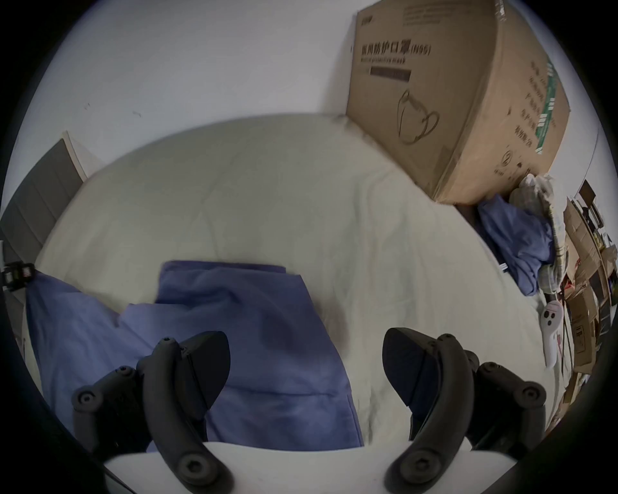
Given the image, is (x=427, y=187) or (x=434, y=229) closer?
(x=434, y=229)

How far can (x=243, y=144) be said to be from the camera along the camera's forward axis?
0.38 m

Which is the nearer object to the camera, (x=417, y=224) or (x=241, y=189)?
(x=417, y=224)

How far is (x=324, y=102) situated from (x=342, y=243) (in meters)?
0.71

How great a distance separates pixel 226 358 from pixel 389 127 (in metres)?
0.54

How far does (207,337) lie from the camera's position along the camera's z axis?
0.08 meters

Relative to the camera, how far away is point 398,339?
89mm

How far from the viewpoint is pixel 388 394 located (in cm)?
11.2

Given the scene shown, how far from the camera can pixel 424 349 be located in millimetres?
64

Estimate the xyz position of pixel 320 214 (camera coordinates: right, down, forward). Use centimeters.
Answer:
(1.5, -4.4, 23.5)

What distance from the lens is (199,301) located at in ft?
0.49

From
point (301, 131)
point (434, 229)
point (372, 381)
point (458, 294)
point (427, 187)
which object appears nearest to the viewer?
point (372, 381)

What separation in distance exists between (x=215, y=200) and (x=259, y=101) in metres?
0.60

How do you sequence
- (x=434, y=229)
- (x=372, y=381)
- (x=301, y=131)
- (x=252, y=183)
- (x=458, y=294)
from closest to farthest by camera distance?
1. (x=372, y=381)
2. (x=458, y=294)
3. (x=434, y=229)
4. (x=252, y=183)
5. (x=301, y=131)

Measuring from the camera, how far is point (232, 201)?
24.5cm

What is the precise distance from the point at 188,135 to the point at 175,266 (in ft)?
1.97

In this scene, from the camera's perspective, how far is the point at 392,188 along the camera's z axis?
0.29 metres

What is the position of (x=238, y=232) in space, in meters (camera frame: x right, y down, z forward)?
(-0.085, -0.018, 0.211)

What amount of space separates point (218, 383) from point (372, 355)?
0.403 feet

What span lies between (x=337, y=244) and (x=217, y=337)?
155 mm

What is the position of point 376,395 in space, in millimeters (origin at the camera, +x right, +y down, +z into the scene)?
(56, 124, 113)

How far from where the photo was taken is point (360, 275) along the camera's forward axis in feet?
0.60

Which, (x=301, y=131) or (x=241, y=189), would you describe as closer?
(x=241, y=189)
